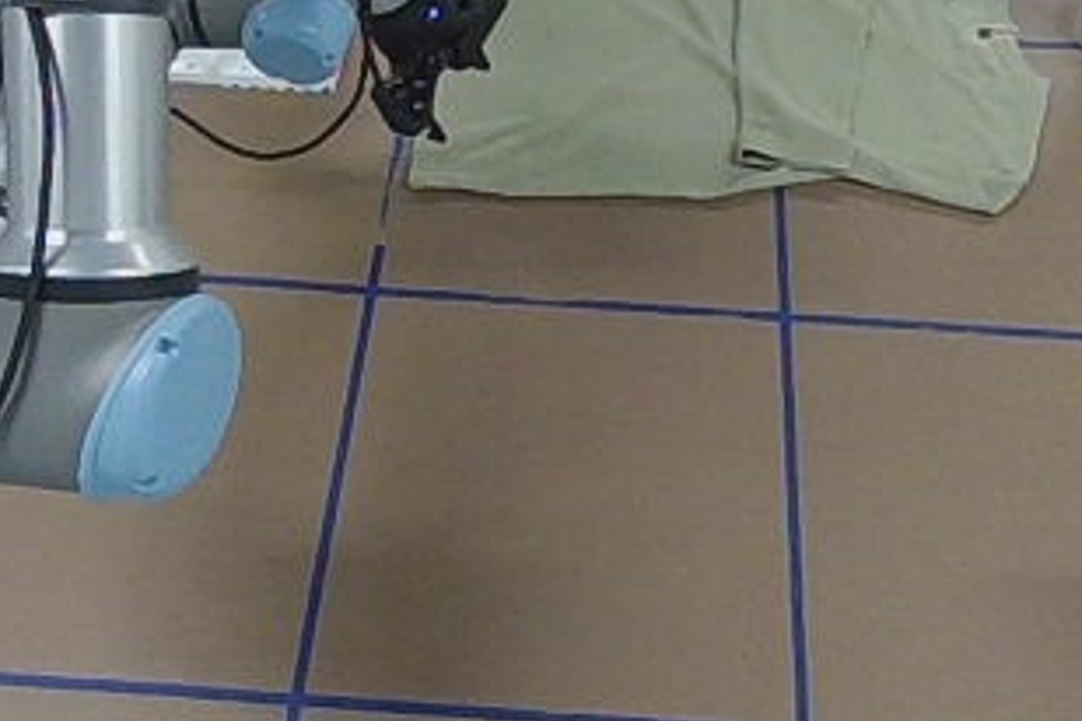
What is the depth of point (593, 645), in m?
1.05
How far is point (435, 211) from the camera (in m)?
1.31
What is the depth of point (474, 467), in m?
1.14
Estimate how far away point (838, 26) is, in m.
1.46
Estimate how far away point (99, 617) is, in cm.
106.0
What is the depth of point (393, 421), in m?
1.16
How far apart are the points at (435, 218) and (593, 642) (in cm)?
47.1
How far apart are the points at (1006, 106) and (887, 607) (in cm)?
61.4
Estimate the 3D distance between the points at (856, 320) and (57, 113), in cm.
79.3
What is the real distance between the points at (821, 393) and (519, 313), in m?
0.29
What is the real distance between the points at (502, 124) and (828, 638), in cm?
63.3
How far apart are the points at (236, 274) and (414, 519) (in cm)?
32.4
